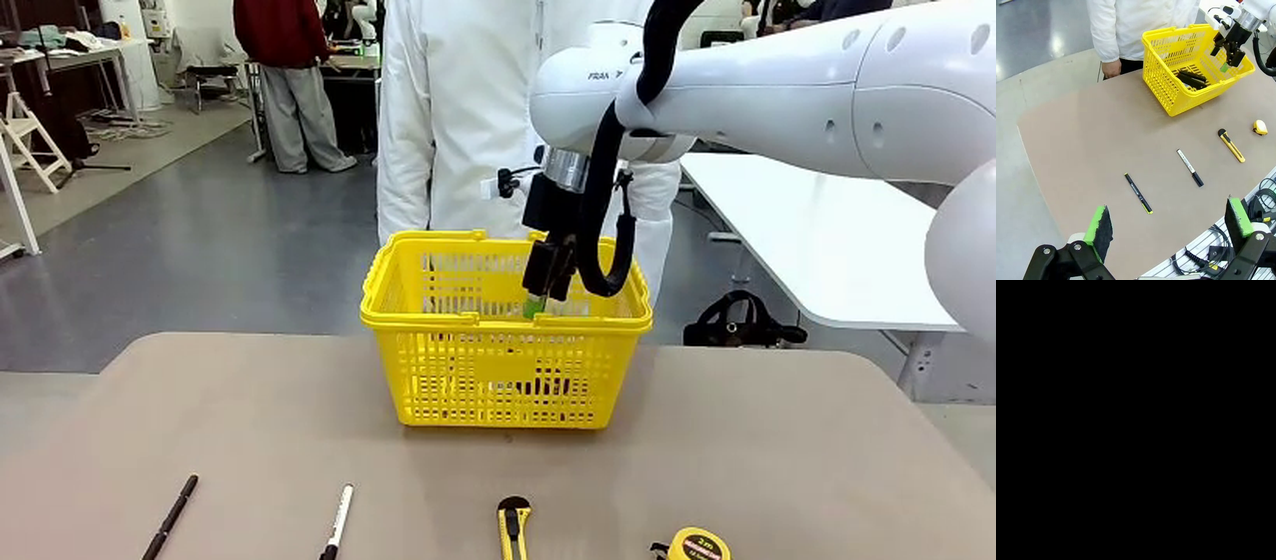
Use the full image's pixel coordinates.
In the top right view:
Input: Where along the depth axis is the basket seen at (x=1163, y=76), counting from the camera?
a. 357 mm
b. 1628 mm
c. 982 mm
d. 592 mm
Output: d.
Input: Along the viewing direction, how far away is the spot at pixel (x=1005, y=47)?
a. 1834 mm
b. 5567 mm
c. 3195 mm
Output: a.
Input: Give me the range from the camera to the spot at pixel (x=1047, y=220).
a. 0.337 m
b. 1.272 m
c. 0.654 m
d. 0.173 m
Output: b.
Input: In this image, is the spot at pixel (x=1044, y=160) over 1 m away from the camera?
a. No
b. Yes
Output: a.
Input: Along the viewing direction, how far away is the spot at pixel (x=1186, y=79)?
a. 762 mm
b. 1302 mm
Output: a.
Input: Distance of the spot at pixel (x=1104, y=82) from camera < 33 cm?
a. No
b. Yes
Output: a.
